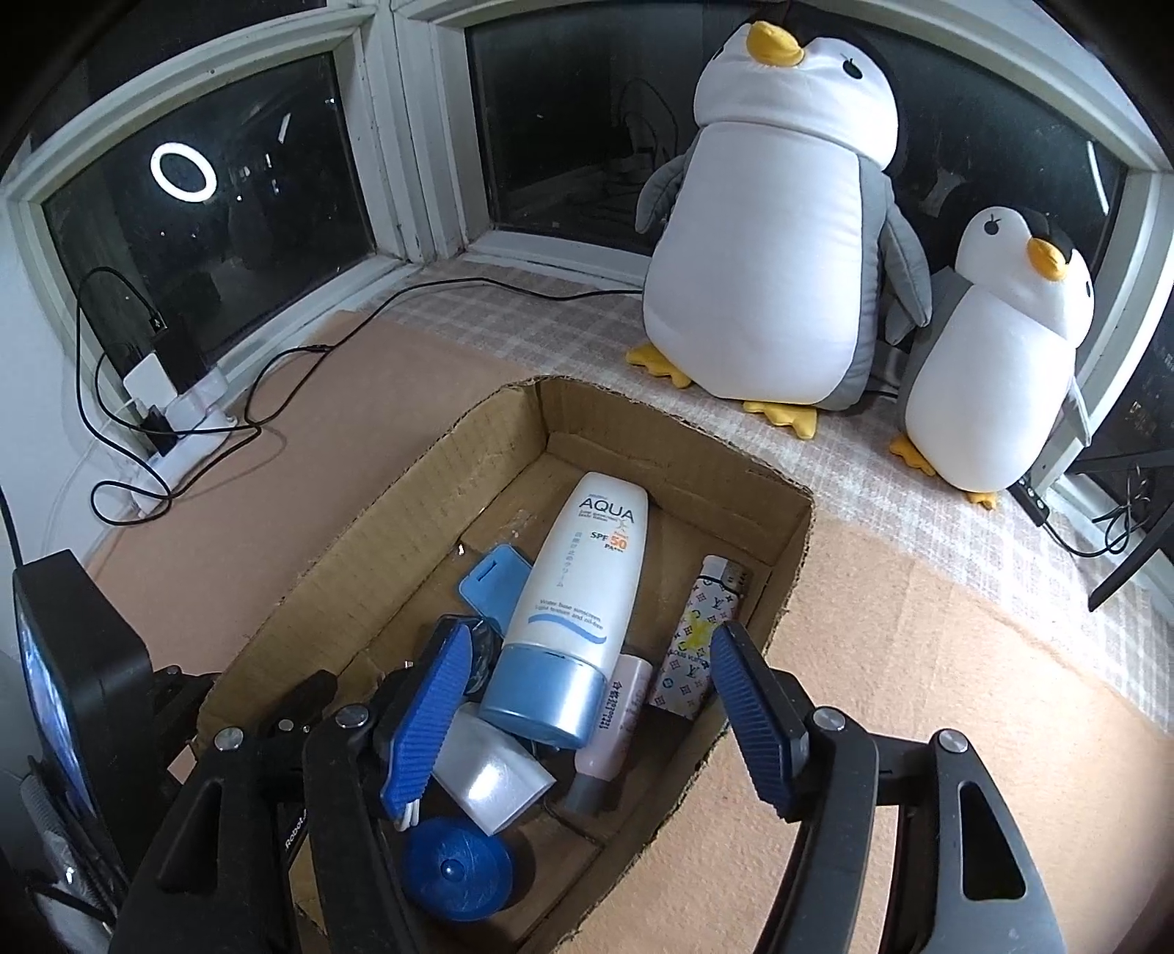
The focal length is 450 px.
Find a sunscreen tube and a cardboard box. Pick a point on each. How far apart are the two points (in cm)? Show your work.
Sunscreen tube: pixel (569, 624), depth ≈ 17.3 cm
Cardboard box: pixel (495, 481), depth ≈ 25.5 cm
Difference in the image plane ≈ 7.6 cm
Depth difference = 25.5 - 17.3 = 8.2 cm
Distance = √(difference in the image plane² + depth difference²) = √(7.6² + 8.2²) = 11.2 cm
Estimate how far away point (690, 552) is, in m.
0.23
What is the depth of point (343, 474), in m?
0.29
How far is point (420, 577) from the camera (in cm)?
23.1
